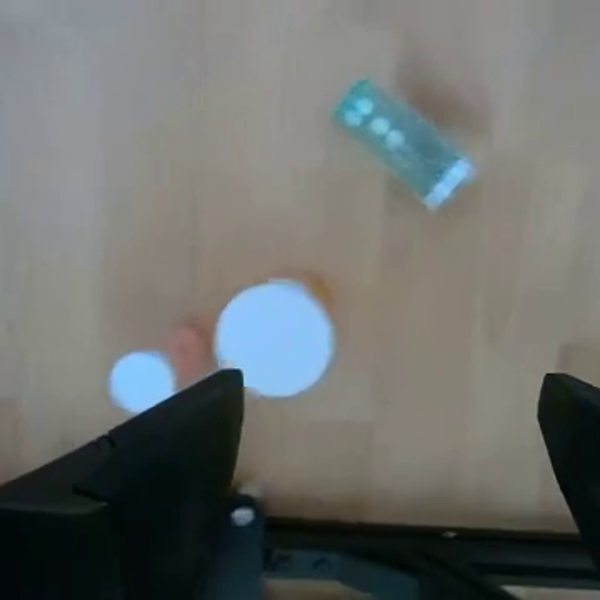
### How far ahead of the fingertips is the green bottle @ 402,142, measured along the gripper's pointing direction in mm? Just the number.
154

### If the end effector should aim straight at the green bottle @ 402,142, what in-plane move is needed in mm? Just the number. Use signs: + is right and up.
15, 42

### What lateral correction lines the TCP up with the white-capped orange bottle @ 277,339 in mm? Just the number. Positive means right.
-36

### Forward distance along the approach axis, fingertips to the white-capped orange bottle @ 277,339 in mm? Just the number.
95

